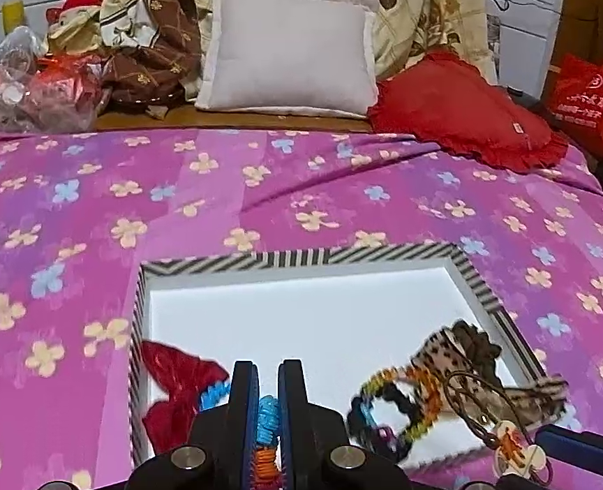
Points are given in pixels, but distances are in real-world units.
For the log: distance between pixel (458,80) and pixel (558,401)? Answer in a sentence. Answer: The segment joining pixel (458,80) and pixel (558,401) has a length of 75.2 cm.
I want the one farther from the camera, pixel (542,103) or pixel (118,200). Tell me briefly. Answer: For pixel (542,103) versus pixel (118,200), the deeper object is pixel (542,103).
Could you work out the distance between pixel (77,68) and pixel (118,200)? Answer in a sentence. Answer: The actual distance between pixel (77,68) and pixel (118,200) is close to 48.7 cm.
